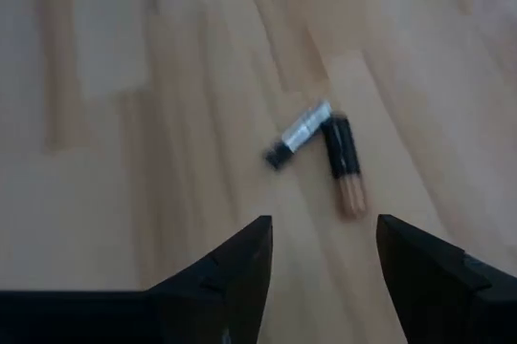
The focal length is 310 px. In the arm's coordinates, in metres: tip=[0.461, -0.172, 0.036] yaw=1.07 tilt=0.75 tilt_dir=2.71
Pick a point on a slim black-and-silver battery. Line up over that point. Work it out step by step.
Slim black-and-silver battery: pixel (301, 132)
Where the gripper would land: (320, 244)
Offset right in the image ≈ -0.008 m
Offset up in the image ≈ 0.054 m
Image right, in the arm's axes = (cos(yaw), sin(yaw)) = (cos(1.07), sin(1.07)) = (0.480, 0.877)
Image up, in the arm's axes = (-sin(yaw), cos(yaw)) = (-0.877, 0.480)
Move = offset right * image right + offset up * image up = -0.008 * (0.480, 0.877) + 0.054 * (-0.877, 0.480) = (-0.051, 0.019) m
New position = tip + move = (0.461, -0.172) + (-0.051, 0.019) = (0.410, -0.153) m
Distance to move = sqrt((-0.051)^2 + 0.019^2) = 0.054 m
Lined up before the move (within 0.02 m)? 0.054 >= 0.02, so no
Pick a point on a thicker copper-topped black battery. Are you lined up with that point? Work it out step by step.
Thicker copper-topped black battery: pixel (334, 127)
Where the gripper would land: (320, 244)
Offset right in the image ≈ 0.009 m
Offset up in the image ≈ 0.056 m
Image right, in the arm's axes = (cos(yaw), sin(yaw)) = (cos(1.07), sin(1.07)) = (0.480, 0.877)
Image up, in the arm's axes = (-sin(yaw), cos(yaw)) = (-0.877, 0.480)
Move = offset right * image right + offset up * image up = 0.009 * (0.480, 0.877) + 0.056 * (-0.877, 0.480) = (-0.045, 0.035) m
New position = tip + move = (0.461, -0.172) + (-0.045, 0.035) = (0.416, -0.137) m
Distance to move = sqrt((-0.045)^2 + 0.035^2) = 0.057 m
Lined up (within 0.02 m)? 0.057 >= 0.02, so no
